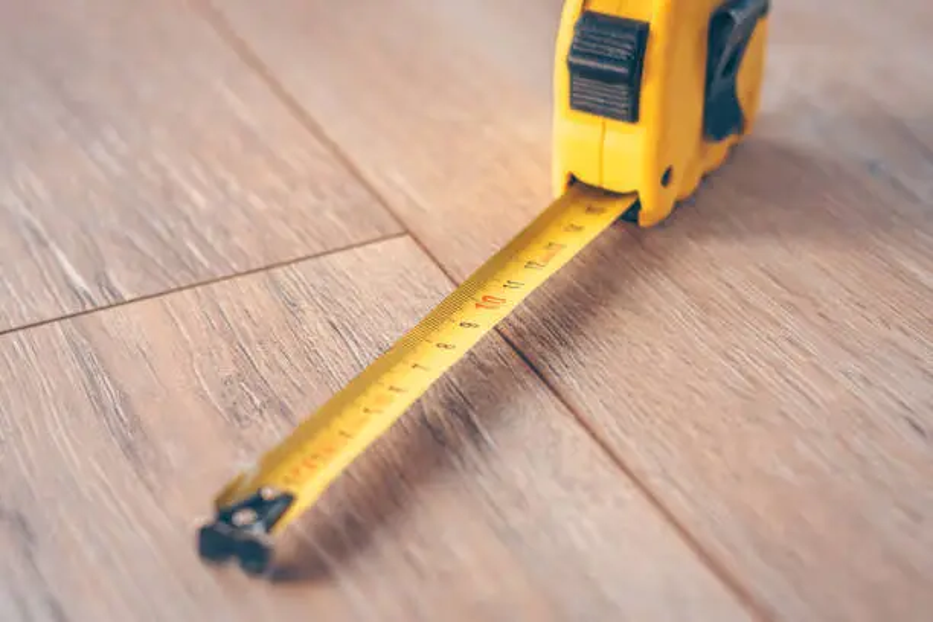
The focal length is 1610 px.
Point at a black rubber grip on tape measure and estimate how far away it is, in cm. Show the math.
Pixel: (607, 66)
Edge pixels: (607, 16), (607, 116)
Apparent span = 116 - 16 = 100 px
True span ≈ 2.6 cm
Depth = focal length × true span / apparent span = 1610 × 2.6 / 100 = 41.9 cm
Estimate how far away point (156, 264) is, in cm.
43.6
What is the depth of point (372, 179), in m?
0.468
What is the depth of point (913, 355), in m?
0.408
